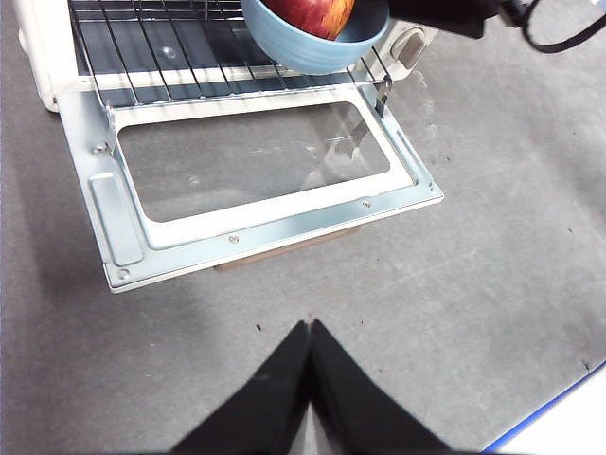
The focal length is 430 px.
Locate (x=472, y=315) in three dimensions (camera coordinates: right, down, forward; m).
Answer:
(0.152, 0.082, 0.406)

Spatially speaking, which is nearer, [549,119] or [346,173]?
[346,173]

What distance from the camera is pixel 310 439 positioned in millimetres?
298

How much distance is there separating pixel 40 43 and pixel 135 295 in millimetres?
180

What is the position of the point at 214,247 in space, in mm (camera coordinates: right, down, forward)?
(-68, 14, 306)

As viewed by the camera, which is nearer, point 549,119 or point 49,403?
point 49,403

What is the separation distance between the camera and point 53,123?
0.36 m

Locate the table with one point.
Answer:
[493,284]

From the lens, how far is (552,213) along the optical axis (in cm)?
51.9

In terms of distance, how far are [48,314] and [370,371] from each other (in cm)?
23.8

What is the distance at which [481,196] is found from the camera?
491mm

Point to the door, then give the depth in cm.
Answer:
(256, 160), 41.1 cm

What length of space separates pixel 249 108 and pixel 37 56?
161 mm

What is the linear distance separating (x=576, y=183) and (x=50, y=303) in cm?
59.9

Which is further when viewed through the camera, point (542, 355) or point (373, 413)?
point (542, 355)

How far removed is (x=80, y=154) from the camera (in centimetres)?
31.0

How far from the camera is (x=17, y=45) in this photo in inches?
15.15

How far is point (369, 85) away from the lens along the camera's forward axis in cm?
45.1

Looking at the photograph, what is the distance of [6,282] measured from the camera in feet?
0.95
